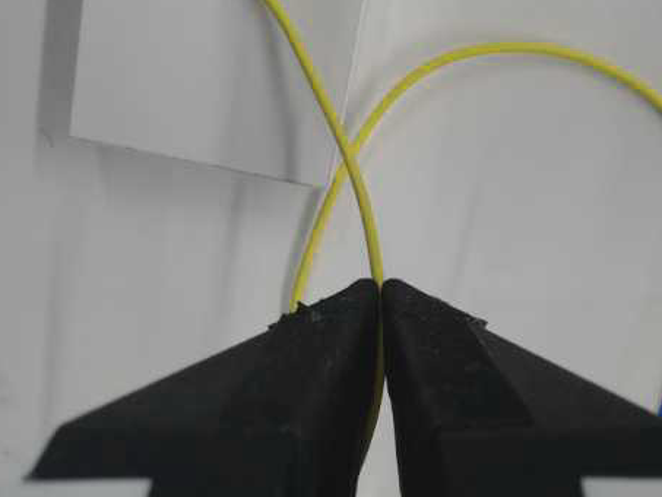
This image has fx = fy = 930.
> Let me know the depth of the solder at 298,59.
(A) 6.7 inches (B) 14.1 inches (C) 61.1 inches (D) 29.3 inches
A
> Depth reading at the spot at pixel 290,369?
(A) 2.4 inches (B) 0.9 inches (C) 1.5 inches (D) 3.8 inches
D
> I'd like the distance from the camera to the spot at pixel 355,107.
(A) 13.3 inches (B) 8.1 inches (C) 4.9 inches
B
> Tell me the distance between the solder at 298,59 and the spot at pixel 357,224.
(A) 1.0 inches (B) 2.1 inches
B
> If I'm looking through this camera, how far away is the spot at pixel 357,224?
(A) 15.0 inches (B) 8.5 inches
B
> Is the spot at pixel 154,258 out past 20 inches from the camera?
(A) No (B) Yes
A
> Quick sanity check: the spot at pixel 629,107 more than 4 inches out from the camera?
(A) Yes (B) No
A
